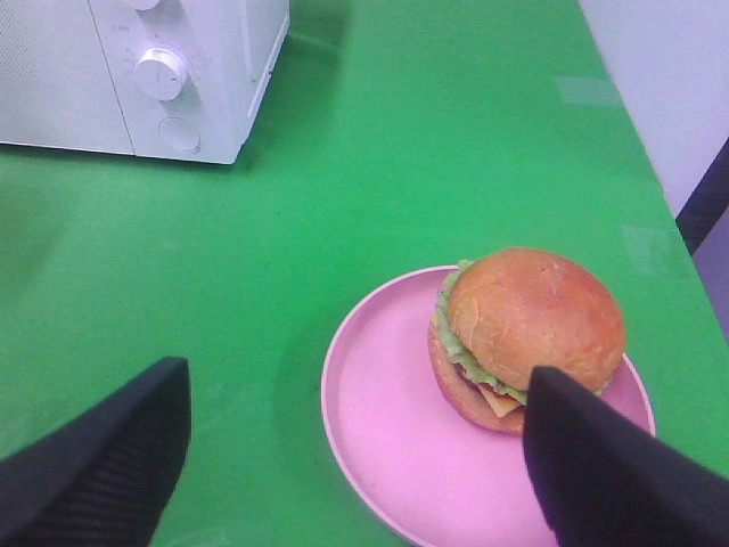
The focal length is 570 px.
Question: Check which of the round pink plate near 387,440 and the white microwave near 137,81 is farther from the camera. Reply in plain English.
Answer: Of the round pink plate near 387,440 and the white microwave near 137,81, the one with the larger depth is the white microwave.

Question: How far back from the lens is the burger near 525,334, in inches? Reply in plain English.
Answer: The distance from the camera to the burger near 525,334 is 12.2 inches.

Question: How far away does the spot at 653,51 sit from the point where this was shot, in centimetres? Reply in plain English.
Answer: The camera is separated from the spot at 653,51 by 59.4 centimetres.

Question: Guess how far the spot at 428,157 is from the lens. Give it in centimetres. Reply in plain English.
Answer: Seen from the camera, the spot at 428,157 lies at a depth of 55.8 centimetres.

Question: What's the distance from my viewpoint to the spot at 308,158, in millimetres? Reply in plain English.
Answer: The spot at 308,158 is at a depth of 549 millimetres.

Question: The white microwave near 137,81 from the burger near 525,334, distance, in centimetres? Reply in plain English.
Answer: The distance separating the white microwave near 137,81 and the burger near 525,334 is roughly 34.1 centimetres.

